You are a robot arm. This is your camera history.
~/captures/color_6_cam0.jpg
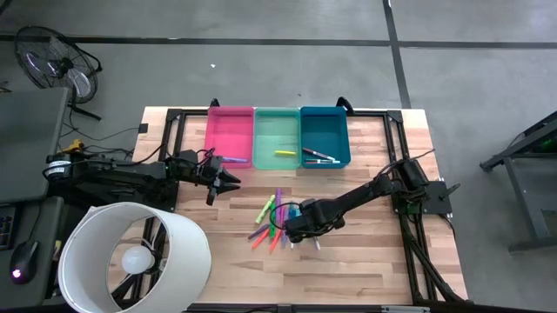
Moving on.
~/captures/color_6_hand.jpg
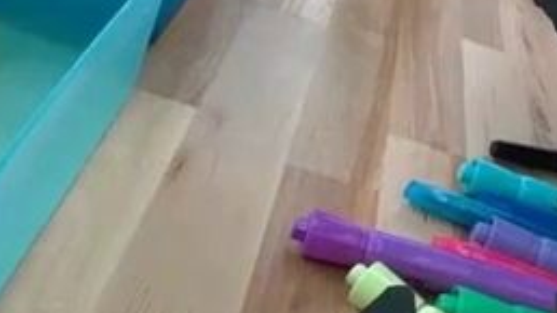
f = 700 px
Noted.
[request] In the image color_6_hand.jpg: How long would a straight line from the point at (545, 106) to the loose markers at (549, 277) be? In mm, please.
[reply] 177
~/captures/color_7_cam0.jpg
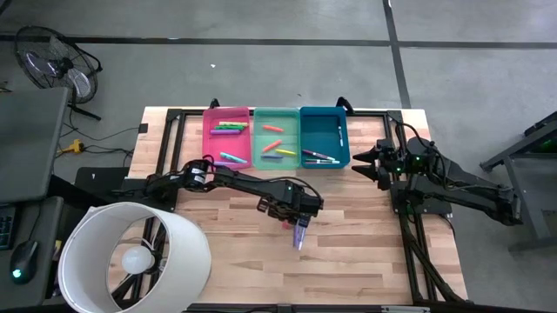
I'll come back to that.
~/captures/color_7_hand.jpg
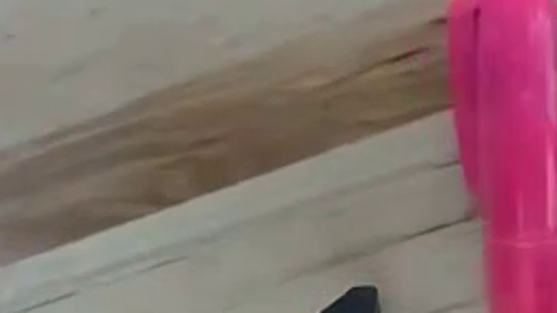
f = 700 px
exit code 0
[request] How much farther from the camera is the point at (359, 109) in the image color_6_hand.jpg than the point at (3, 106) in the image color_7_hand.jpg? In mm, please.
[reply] 260
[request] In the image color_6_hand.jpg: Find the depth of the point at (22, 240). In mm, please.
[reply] 235
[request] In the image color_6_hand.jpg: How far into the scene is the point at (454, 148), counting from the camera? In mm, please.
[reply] 364
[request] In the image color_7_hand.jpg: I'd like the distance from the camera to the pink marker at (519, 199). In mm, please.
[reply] 90
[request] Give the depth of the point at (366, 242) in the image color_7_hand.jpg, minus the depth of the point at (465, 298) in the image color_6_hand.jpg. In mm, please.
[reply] -151
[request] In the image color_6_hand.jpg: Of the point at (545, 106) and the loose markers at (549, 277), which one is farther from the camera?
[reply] point at (545, 106)
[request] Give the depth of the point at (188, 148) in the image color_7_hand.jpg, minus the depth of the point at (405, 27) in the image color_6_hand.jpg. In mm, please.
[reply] -354
